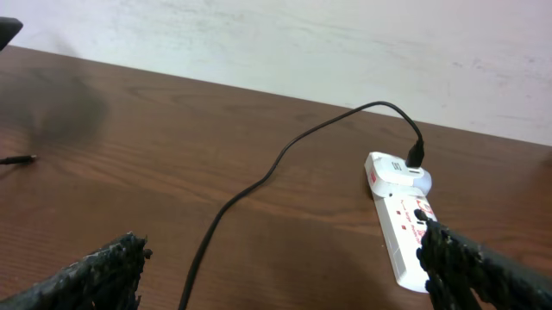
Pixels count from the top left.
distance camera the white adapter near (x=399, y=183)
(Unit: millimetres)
325 millimeters.
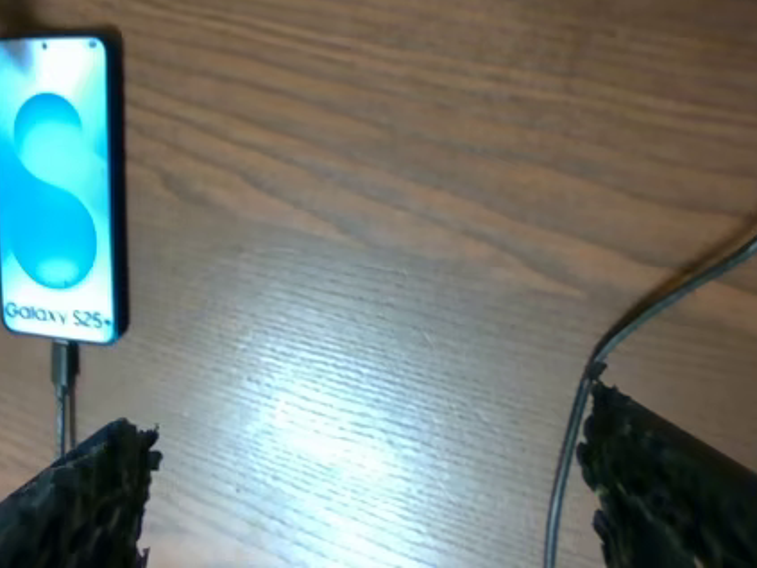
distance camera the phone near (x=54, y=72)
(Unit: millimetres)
285 millimeters.
